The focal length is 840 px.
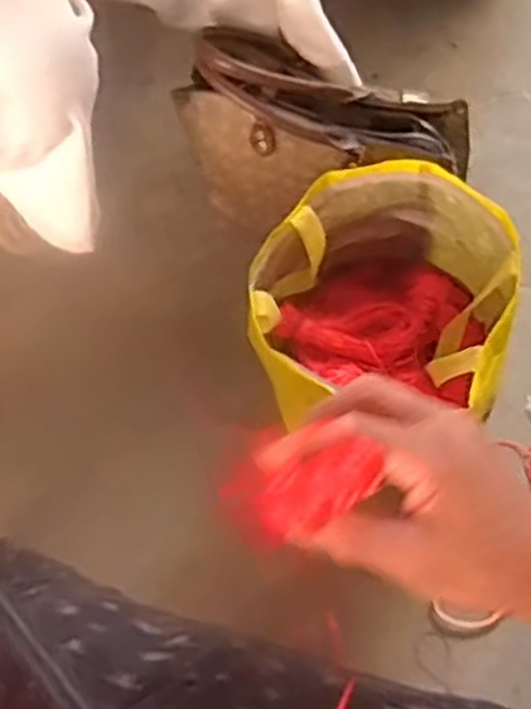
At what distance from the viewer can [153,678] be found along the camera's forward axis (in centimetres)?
52.4

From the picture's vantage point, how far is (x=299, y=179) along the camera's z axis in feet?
2.923

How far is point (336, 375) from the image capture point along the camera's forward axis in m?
0.807

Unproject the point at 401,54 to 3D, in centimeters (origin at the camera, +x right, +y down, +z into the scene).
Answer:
(19.2, -42.2, 114.1)

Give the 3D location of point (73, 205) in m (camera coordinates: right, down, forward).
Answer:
(-0.179, -0.146, 0.834)

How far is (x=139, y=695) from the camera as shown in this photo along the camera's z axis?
1.717ft

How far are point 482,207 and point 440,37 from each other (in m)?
0.520

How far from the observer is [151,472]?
951 millimetres

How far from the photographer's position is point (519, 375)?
0.916 metres

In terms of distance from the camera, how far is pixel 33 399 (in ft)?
3.283

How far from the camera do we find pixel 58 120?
0.640 meters

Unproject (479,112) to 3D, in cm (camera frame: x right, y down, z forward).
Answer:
(28.6, -32.3, 107.4)

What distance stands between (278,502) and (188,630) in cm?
22.0

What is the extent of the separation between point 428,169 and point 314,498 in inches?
18.54

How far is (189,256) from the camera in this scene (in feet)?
3.432
